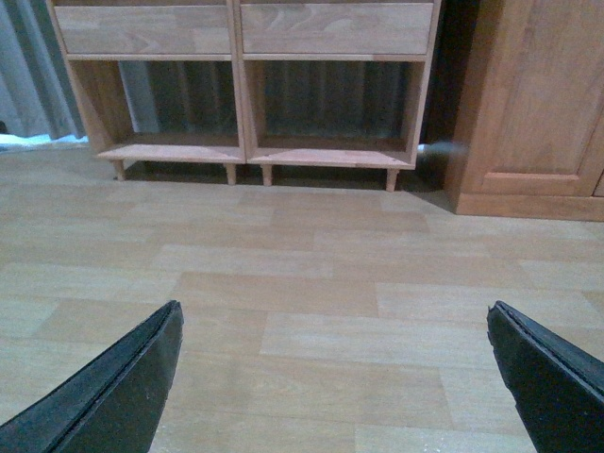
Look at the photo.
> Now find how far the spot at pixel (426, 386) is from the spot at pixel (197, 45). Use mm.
roughly 1109 mm
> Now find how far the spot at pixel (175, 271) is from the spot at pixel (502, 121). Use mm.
roughly 988 mm
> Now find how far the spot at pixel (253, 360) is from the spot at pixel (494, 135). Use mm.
roughly 911 mm
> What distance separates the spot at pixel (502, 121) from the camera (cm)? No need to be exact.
roughly 106 cm
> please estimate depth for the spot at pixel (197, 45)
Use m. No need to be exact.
roughly 1.14 m
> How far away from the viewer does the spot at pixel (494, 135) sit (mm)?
roughly 1082 mm
